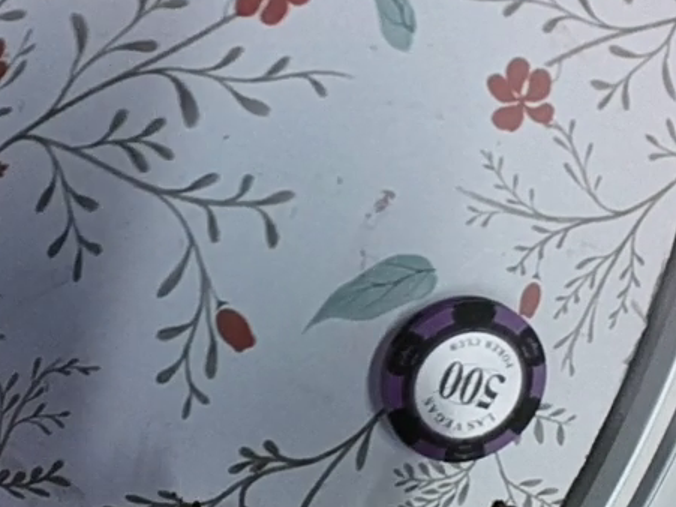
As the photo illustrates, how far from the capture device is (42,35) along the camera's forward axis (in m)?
0.101

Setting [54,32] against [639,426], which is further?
[639,426]

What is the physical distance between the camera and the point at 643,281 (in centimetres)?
12.0

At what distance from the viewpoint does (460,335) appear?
110mm

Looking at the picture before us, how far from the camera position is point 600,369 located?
12.2 centimetres

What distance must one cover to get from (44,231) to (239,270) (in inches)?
1.90

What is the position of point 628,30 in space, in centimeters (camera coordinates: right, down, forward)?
(7.7, -6.0, 11.3)

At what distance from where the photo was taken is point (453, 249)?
115 mm

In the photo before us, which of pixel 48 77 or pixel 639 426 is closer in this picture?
pixel 48 77

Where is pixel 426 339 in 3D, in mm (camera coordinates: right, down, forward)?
(19, 19, 110)

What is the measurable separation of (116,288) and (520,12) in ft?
0.381

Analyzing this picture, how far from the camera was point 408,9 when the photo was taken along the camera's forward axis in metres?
0.108

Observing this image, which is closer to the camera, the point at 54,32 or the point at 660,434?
the point at 54,32

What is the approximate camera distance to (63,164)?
0.105 meters

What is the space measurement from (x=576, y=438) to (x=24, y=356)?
14.6 cm

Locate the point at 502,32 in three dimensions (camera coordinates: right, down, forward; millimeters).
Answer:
(39, -53, 111)

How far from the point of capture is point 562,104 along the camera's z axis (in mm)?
114

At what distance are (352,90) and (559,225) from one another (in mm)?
59

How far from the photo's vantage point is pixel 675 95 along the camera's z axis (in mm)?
116

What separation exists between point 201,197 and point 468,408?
0.077m

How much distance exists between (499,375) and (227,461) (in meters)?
0.068
